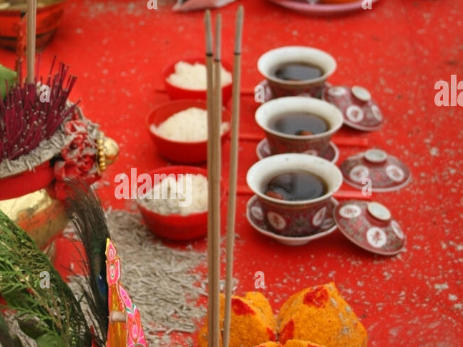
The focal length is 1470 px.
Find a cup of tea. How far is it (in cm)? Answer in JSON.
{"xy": [294, 191], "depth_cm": 144.7}
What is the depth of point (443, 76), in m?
1.757
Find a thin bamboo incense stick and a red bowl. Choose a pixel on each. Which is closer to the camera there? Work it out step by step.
Thin bamboo incense stick: at (215, 196), depth ≈ 101.6 cm
Red bowl: at (175, 220), depth ≈ 144.2 cm
Depths: 101.6 < 144.2
Closer to the camera: thin bamboo incense stick
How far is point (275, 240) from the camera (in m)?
1.470
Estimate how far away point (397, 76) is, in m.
1.759
